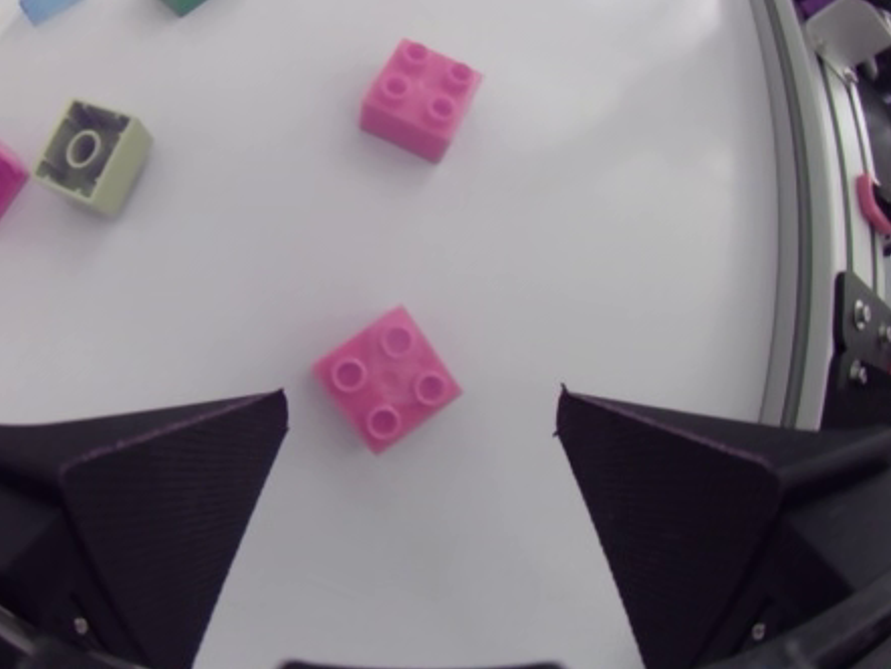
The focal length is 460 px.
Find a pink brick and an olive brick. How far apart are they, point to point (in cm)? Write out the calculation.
Pink brick: pixel (390, 375), depth: about 12.5 cm
Olive brick: pixel (93, 154), depth: about 11.4 cm
Gap across the image: about 11.6 cm
Depth gap = 12.5 - 11.4 = 1.1 cm
Total distance = sqrt(gap across the image^2 + depth gap^2) = sqrt(11.6^2 + 1.1^2) = 11.7 cm
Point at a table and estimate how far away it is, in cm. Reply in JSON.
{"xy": [642, 196], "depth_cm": 17.3}
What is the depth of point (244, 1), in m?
0.153
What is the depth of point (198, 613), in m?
0.059
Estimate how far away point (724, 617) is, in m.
0.038
